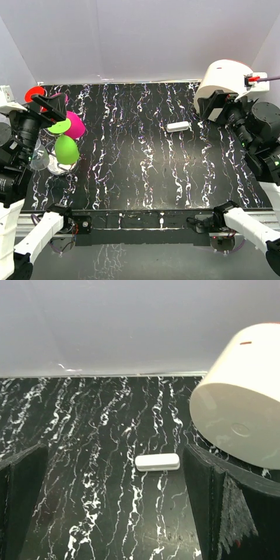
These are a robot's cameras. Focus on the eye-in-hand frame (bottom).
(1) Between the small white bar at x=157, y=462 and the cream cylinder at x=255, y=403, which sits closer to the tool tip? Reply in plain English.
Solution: Pretty sure it's the cream cylinder.
